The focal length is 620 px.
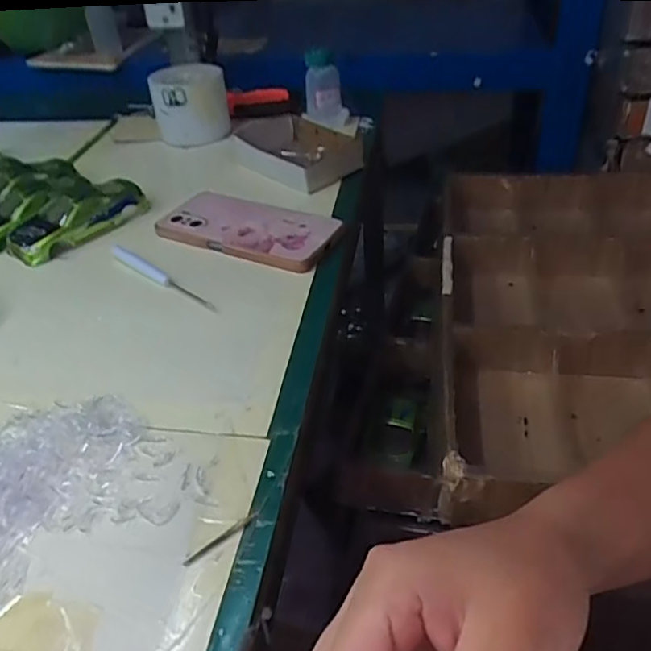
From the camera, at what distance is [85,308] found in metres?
0.465

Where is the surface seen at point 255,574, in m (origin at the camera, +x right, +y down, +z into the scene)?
(-0.034, 0.120, 0.297)

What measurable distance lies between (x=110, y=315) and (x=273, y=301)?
0.120 meters

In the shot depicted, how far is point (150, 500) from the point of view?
0.331 m

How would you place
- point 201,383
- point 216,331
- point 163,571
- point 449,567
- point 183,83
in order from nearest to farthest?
point 449,567
point 163,571
point 201,383
point 216,331
point 183,83

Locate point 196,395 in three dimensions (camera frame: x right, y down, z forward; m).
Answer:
(-0.082, 0.045, 0.397)

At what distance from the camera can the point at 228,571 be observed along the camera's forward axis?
0.298 meters

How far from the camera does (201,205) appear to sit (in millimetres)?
557

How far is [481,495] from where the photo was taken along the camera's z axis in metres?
0.391

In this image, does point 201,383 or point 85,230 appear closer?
point 201,383

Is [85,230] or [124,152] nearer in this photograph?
[85,230]

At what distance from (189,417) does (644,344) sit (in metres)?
0.348

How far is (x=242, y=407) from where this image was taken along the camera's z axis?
0.386m

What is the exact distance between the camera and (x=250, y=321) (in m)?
0.452

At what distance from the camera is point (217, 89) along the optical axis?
27.31 inches

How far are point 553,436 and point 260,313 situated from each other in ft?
0.771

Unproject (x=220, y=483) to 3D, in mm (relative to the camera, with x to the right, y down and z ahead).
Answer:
(-58, 87, 339)

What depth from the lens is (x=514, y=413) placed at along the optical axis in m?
0.478

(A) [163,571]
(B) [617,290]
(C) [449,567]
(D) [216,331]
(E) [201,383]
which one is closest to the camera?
(C) [449,567]

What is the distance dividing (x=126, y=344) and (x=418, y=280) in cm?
31.7

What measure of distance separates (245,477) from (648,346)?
0.332m

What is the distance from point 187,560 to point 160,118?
1.766 ft

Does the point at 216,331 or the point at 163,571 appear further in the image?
the point at 216,331
